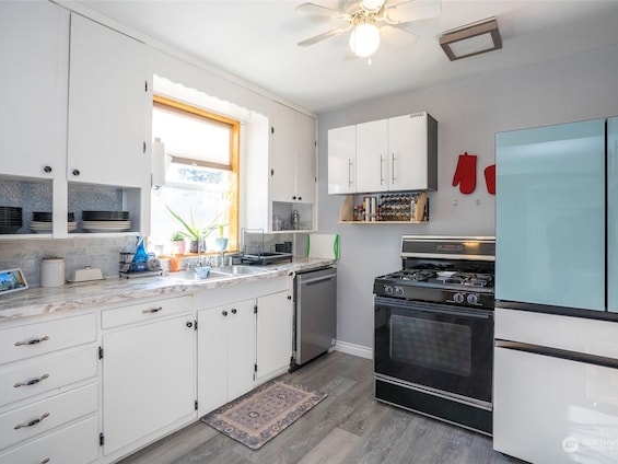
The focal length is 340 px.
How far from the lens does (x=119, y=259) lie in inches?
94.7

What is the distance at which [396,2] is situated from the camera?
1.92 m

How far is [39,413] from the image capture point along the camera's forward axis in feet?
5.03

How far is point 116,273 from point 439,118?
9.85ft

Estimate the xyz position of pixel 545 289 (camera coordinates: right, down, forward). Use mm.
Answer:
(1296, 316, 1955)

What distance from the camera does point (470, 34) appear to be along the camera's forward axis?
2243 millimetres

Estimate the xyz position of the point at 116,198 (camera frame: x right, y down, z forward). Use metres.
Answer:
(-1.39, -0.24, 2.42)

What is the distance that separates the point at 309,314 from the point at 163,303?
1555 mm

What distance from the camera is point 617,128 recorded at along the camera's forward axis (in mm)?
1788

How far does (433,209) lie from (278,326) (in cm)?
176

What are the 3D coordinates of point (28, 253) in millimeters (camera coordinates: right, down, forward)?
(-1678, 128, 1979)

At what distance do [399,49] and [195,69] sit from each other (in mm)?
1498

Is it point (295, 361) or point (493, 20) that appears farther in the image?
point (295, 361)

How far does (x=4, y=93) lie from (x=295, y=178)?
97.0 inches

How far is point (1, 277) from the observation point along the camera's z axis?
67.1 inches

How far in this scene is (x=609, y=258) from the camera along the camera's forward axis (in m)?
1.80

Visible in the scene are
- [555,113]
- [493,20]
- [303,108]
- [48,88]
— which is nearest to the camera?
[48,88]

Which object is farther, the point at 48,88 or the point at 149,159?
the point at 149,159

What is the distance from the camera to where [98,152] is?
2037mm

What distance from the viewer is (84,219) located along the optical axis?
2108 mm

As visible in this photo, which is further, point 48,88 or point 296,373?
point 296,373

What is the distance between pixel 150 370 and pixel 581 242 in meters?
2.48

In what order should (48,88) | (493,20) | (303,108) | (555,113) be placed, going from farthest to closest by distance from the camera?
(303,108) → (555,113) → (493,20) → (48,88)
